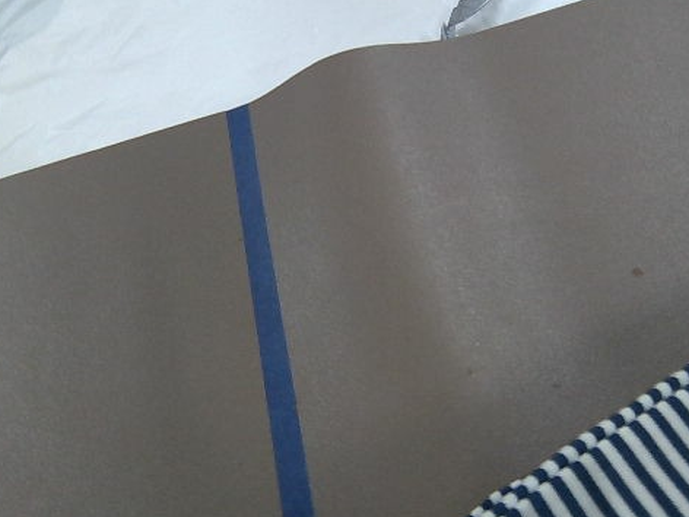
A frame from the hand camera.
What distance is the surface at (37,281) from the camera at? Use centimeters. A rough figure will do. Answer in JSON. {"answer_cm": 27}
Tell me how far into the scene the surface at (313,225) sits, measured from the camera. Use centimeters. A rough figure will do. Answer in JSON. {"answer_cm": 25}
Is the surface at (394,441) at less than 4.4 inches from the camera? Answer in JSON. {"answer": false}
